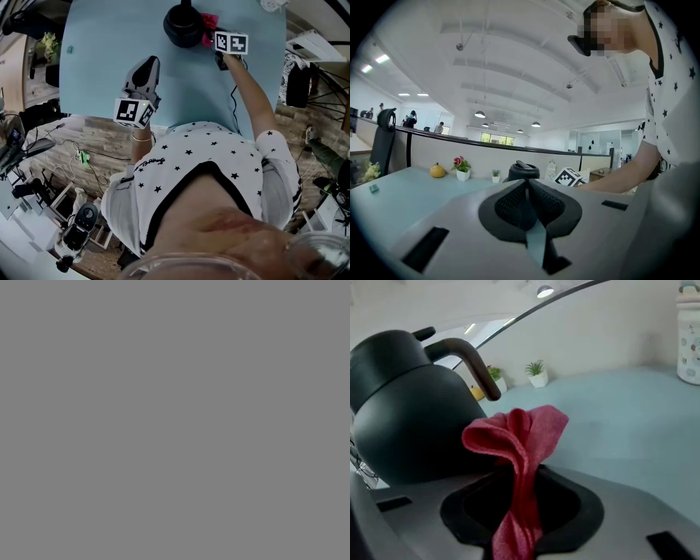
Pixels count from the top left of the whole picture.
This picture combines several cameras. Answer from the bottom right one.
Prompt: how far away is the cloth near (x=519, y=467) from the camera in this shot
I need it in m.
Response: 0.096 metres.

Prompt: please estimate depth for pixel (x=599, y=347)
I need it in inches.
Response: 10.4 inches.

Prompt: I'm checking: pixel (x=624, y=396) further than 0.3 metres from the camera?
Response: No.

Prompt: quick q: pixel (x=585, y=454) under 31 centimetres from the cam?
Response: Yes.

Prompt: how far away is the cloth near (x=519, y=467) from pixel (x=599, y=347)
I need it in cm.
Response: 36.1 centimetres.

